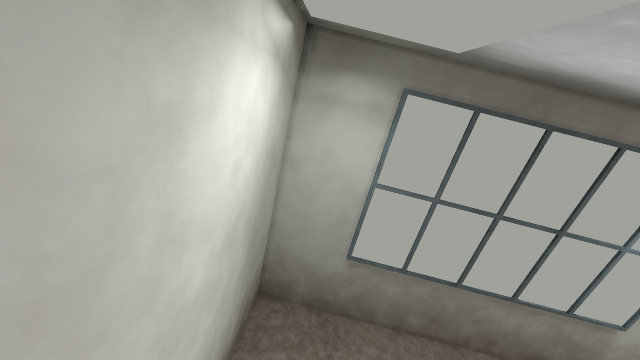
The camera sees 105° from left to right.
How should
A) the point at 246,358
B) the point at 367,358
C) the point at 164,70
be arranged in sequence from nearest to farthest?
the point at 164,70
the point at 246,358
the point at 367,358

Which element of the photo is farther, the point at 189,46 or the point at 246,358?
the point at 246,358

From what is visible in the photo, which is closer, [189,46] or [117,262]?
[117,262]

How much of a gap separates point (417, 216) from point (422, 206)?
115mm

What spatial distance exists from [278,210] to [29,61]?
7.404 feet

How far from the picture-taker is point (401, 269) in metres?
2.62

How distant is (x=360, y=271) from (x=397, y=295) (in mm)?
526

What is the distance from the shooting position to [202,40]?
0.69m

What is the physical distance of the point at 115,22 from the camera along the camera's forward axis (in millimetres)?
432

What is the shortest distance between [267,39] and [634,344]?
469.2 centimetres

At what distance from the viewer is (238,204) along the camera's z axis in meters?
1.38

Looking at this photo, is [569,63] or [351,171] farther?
[351,171]

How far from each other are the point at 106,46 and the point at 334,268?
2.66 metres

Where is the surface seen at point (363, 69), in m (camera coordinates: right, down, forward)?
(0.352, -0.894, 1.986)

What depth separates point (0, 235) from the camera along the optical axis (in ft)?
1.14

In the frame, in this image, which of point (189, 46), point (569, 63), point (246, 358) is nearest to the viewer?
point (189, 46)

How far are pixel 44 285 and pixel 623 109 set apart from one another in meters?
3.27

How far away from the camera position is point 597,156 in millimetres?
2030

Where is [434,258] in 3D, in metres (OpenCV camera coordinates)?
(1.184, 0.812, 2.539)

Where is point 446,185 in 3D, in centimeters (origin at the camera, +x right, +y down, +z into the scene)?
(115.8, 5.0, 224.9)

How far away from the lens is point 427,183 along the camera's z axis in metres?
2.26

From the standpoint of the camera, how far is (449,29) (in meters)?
1.19

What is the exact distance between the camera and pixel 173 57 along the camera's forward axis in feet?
1.95
